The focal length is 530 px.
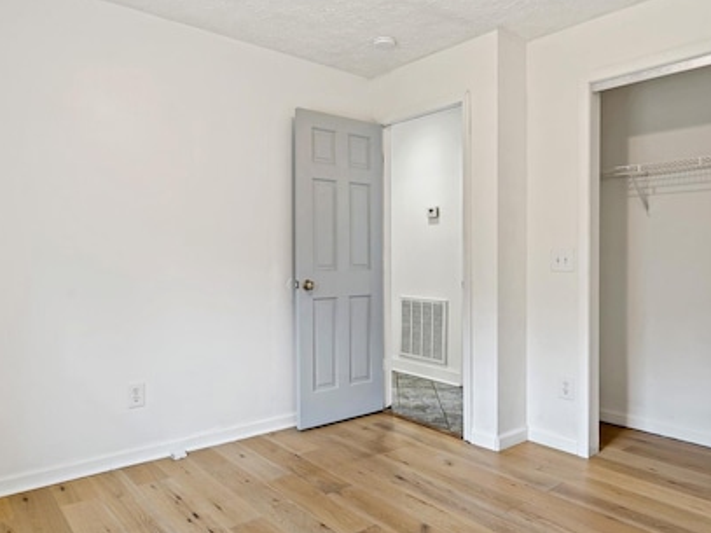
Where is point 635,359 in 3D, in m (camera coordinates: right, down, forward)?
(1.83, 0.61, 3.61)

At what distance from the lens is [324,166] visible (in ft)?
11.7

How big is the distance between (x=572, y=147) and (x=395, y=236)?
2.34 metres

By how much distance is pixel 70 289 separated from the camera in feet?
8.61

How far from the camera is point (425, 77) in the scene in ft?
11.7

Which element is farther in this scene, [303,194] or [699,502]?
[303,194]

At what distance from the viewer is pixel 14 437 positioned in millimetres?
2458

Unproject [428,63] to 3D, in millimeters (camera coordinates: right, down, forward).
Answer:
(478, -1337, 3556)

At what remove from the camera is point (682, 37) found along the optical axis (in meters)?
2.74

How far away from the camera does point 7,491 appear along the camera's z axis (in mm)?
2428

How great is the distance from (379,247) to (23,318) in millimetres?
2303

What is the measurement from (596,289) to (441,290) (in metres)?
1.89

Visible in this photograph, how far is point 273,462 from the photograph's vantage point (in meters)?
2.93

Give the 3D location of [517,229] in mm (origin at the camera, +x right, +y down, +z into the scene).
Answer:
(982, -222, 3304)

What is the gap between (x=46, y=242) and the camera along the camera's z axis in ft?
8.36

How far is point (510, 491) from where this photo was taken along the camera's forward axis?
262 cm

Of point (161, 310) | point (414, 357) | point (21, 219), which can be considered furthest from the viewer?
point (414, 357)

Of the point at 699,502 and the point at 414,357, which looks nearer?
the point at 699,502

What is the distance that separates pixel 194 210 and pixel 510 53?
2.10m

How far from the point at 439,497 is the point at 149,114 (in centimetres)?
250

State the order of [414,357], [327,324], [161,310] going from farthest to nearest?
1. [414,357]
2. [327,324]
3. [161,310]

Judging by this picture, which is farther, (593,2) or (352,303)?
(352,303)

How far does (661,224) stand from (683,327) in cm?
65
